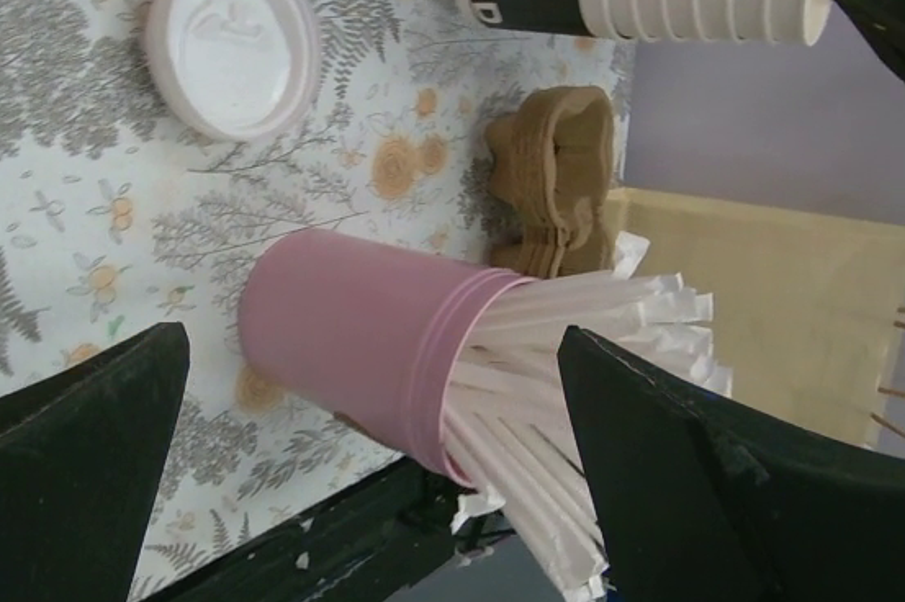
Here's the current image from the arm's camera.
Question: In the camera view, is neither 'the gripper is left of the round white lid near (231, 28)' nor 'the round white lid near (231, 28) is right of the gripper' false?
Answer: no

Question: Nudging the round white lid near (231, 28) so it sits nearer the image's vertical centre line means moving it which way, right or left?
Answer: right

